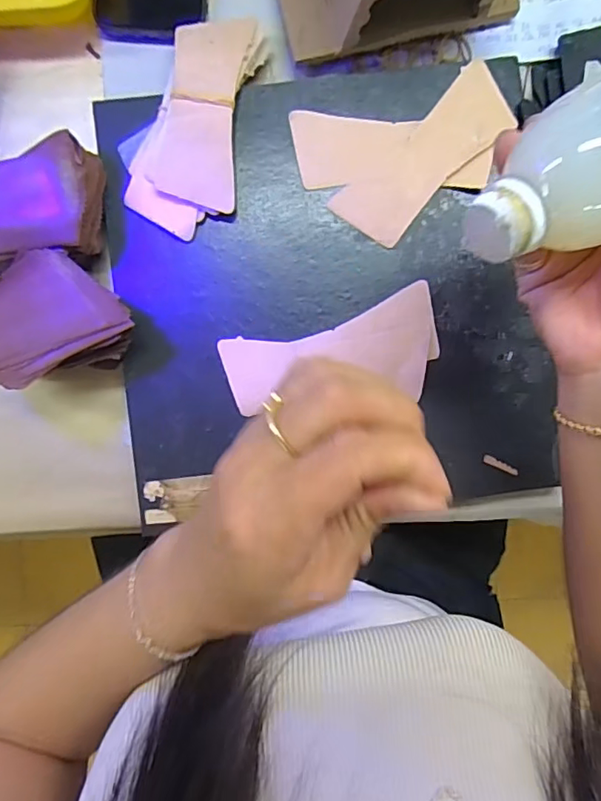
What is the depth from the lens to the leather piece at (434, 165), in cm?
37.5
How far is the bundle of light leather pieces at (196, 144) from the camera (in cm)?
36.7
